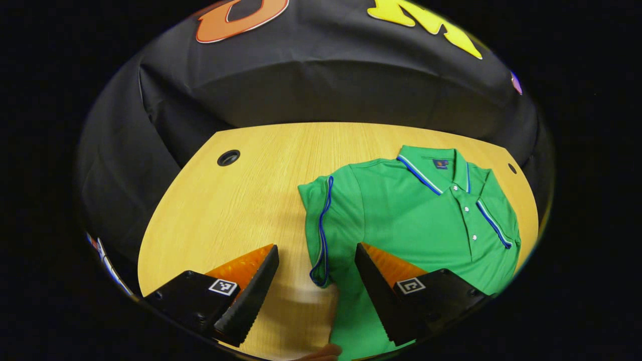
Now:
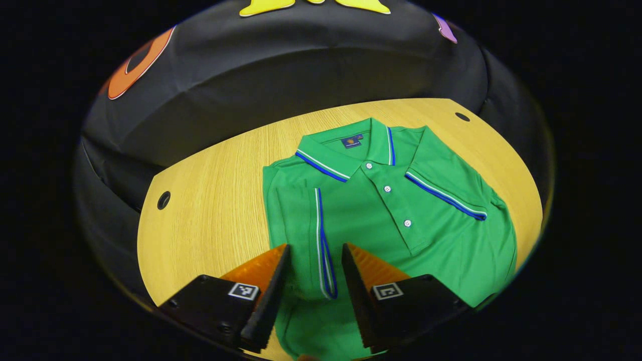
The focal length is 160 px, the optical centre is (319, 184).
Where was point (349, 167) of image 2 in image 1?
[443, 184]
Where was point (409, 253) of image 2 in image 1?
[470, 260]
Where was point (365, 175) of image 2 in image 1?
[452, 194]
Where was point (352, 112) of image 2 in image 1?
[436, 138]
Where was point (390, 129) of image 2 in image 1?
[467, 164]
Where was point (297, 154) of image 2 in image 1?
[399, 159]
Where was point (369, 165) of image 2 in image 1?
[455, 187]
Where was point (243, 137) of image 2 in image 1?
[337, 126]
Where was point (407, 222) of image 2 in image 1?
[474, 237]
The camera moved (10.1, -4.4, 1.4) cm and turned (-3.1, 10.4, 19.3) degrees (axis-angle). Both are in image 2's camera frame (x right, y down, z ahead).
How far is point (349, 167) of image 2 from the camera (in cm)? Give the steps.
Match in image 1: (443, 184)
Lens distortion: too large to triangulate
Depth ≈ 21.5 cm
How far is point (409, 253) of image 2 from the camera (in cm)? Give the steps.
Match in image 1: (470, 260)
Lens distortion: too large to triangulate
Depth ≈ 13.4 cm
